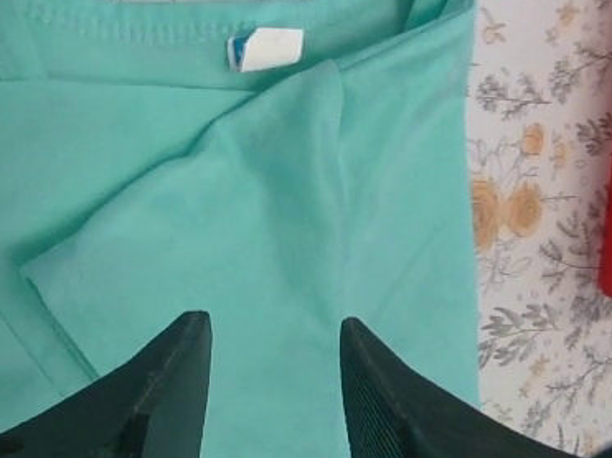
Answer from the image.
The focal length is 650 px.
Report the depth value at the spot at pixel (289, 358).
280 mm

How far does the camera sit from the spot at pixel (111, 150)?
222 mm

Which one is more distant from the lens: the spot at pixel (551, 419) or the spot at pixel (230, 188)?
the spot at pixel (551, 419)

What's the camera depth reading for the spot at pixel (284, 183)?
260 mm

